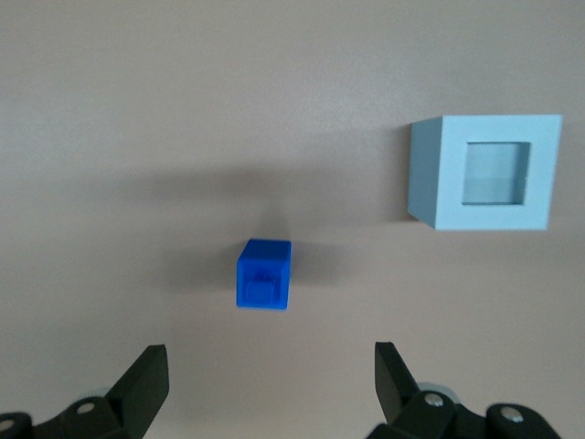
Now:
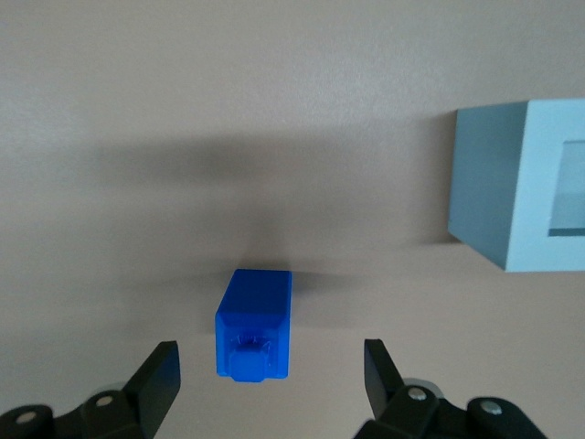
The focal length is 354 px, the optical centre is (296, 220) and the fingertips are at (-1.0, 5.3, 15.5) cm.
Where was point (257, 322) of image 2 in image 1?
[266, 265]
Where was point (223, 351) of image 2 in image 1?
[242, 286]
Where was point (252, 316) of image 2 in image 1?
[263, 262]
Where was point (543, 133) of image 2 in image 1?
[453, 138]
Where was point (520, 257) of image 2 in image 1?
[444, 219]
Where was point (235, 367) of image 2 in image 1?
[250, 293]
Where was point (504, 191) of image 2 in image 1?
[433, 176]
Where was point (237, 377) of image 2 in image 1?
[252, 301]
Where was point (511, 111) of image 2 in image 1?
[435, 123]
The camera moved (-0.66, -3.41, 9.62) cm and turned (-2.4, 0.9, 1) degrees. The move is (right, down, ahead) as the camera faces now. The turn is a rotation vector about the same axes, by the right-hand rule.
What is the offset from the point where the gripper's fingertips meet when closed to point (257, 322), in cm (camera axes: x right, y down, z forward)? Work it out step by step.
Same point in image 1: (266, 265)
Lens distortion: small
Without the rotation = (266, 265) rotated by (2.4, -0.9, -1) degrees = (261, 251)
Shift in y = 251 - 322 = -71 px
Pixels from centre = 251 - 220 = 31 px
Depth = (focal length × move down - pixels from centre × move ahead) / shift = (354 × (-3.41) - 31 × 9.62) / (-71) = (-1207.14 - 298.22) / (-71) = -1505.36 / (-71) = 21.2 cm
Right of the camera = (x - centre x) × depth / focal length = (257 - 296) × 21.2 / 354 = -2.3 cm
Down from the camera = (y - centre y) × depth / focal length = (322 - 220) × 21.2 / 354 = 6.1 cm
Offset = (right, down, depth) - fingertips = (-2.3, 6.1, 21.2) - (-1.0, 5.3, 15.5) = (-1.3, 0.8, 5.7) cm
Would closing now pinch that exact spot? no
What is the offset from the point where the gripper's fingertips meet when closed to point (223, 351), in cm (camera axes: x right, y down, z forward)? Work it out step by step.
Same point in image 1: (242, 286)
Lens distortion: small
Without the rotation = (242, 286) rotated by (2.4, -0.9, -1) degrees = (238, 272)
Shift in y = 272 - 351 = -79 px
Pixels from centre = 272 - 220 = 52 px
Depth = (focal length × move down - pixels from centre × move ahead) / shift = (354 × (-3.41) - 52 × 9.62) / (-79) = (-1207.14 - 500.24) / (-79) = -1707.38 / (-79) = 21.6 cm
Right of the camera = (x - centre x) × depth / focal length = (223 - 296) × 21.6 / 354 = -4.5 cm
Down from the camera = (y - centre y) × depth / focal length = (351 - 220) × 21.6 / 354 = 8.0 cm
Offset = (right, down, depth) - fingertips = (-4.5, 8.0, 21.6) - (-1.0, 5.3, 15.5) = (-3.5, 2.7, 6.1) cm
Would closing now pinch that exact spot? no
